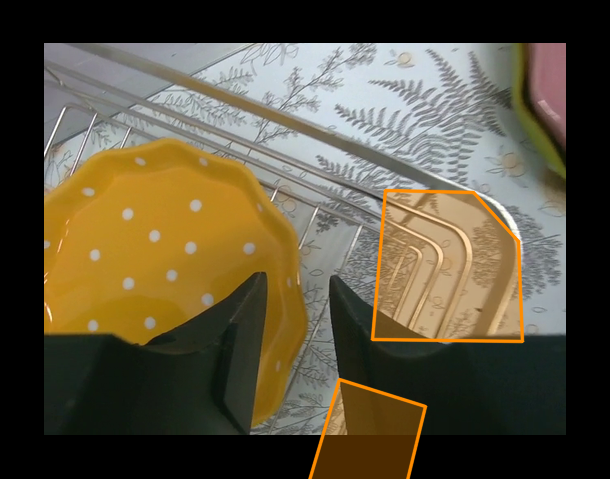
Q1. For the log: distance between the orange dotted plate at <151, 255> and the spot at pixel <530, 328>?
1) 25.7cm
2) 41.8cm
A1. 1

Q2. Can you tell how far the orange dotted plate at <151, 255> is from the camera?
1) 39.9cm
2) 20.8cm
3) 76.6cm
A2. 2

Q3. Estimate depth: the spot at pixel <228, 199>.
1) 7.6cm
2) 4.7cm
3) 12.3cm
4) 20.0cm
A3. 4

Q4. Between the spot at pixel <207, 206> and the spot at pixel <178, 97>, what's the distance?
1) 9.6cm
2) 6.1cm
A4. 1

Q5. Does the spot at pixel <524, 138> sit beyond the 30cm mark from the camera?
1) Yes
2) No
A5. 2

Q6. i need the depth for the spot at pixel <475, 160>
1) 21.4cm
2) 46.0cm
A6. 1

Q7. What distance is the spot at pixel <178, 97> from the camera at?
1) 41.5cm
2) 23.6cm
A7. 2

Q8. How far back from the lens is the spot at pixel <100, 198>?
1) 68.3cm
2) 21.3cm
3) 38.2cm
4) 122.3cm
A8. 2

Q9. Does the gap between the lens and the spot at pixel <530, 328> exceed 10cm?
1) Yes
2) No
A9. 1

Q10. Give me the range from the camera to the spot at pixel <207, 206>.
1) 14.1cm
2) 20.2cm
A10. 2

